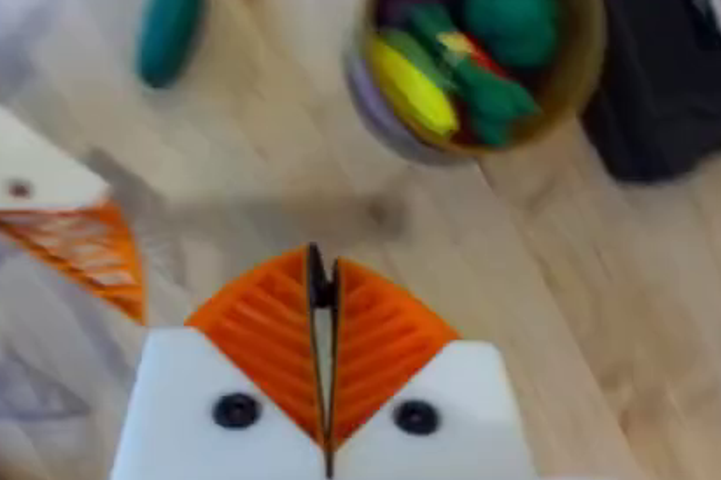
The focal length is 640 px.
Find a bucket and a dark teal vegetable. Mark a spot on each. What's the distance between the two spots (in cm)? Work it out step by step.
Bucket: pixel (476, 39), depth ≈ 38.1 cm
Dark teal vegetable: pixel (170, 13), depth ≈ 38.3 cm
Offset in the image plane ≈ 18.3 cm
Depth offset = 38.3 - 38.1 = 0.2 cm
Straight-line distance = √(offset in the image plane² + depth offset²) = √(18.3² + 0.2²) = 18.3 cm
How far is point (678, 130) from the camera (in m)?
0.41
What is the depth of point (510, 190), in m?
0.46
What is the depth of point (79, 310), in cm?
42.1
